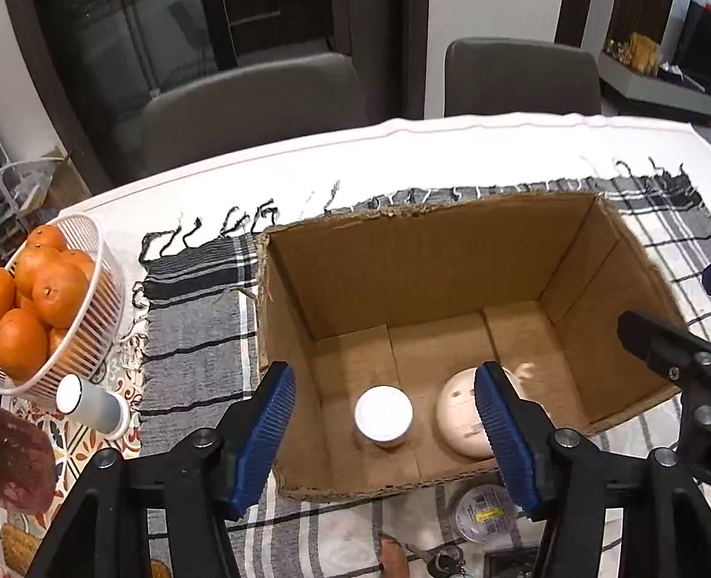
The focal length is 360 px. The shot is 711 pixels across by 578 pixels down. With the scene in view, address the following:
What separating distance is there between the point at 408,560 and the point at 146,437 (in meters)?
0.25

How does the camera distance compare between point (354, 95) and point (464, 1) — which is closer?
point (354, 95)

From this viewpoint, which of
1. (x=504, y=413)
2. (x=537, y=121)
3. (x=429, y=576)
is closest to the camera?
(x=504, y=413)

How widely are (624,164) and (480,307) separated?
421 mm

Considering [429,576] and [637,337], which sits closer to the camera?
[637,337]

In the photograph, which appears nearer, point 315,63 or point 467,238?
point 467,238

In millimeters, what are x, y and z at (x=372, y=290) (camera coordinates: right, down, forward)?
(12, 1, 265)

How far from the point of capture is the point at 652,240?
35.8cm

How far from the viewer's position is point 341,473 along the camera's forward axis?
0.26 meters

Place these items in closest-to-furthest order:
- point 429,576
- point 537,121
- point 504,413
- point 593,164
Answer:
point 504,413 < point 429,576 < point 593,164 < point 537,121

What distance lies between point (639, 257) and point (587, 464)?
7.28 inches

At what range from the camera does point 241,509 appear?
6.7 centimetres

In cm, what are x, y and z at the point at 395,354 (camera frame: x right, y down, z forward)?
(3.4, 5.7, 30.7)

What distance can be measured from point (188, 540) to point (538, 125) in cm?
65.8

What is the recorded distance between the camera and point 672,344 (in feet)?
0.29

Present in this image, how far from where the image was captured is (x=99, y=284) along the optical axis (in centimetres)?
31.4

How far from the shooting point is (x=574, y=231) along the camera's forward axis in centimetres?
23.6

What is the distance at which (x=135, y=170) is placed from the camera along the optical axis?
1435 mm

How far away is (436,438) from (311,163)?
0.39 m

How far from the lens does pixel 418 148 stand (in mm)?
481

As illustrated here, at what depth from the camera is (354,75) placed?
0.48 m

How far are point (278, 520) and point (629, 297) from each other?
1.020 ft

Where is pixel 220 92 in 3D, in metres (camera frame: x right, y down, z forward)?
(-0.217, -0.301, 0.472)
